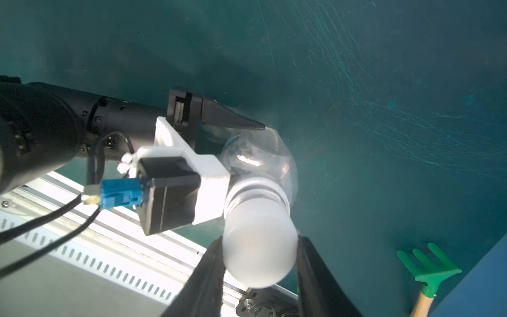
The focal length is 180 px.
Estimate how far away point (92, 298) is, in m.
0.30
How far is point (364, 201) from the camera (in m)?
0.29
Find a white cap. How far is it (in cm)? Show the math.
Location: (259, 242)
Endpoints: (223, 238), (297, 246)
Span in pixels = √((297 − 223)² + (246 − 238)²) = 74 px
Physical span ≈ 3.7 cm
Distance from the camera = focal length × physical span ÷ span in pixels = 180 × 3.7 ÷ 74 = 9.0 cm
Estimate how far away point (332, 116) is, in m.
0.26
